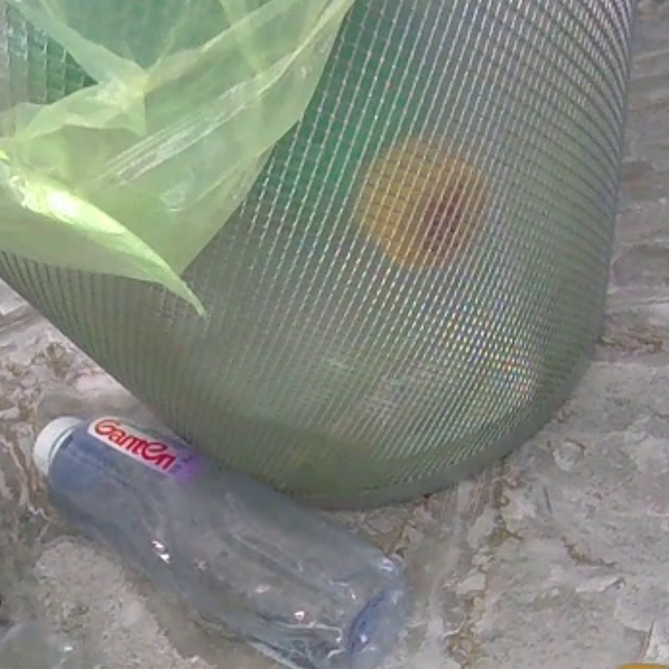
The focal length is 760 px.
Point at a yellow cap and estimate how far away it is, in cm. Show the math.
Pixel: (426, 198)
Edge pixels: (384, 252), (457, 155)
Span in pixels = √((457 - 384)² + (252 - 155)²) = 121 px
Real span ≈ 2.8 cm
Depth = focal length × real span / span in pixels = 760 × 2.8 / 121 = 17.6 cm
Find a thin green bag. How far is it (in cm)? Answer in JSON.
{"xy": [128, 132], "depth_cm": 13.3}
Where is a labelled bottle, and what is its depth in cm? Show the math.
Pixel: (223, 534)
Edge pixels: (182, 601), (248, 480)
Span in pixels = √((248 - 182)² + (601 - 480)²) = 138 px
Real span ≈ 5.3 cm
Depth = focal length × real span / span in pixels = 760 × 5.3 / 138 = 29.2 cm
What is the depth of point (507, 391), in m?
0.27
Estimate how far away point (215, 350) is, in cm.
21.7
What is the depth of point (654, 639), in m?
0.25
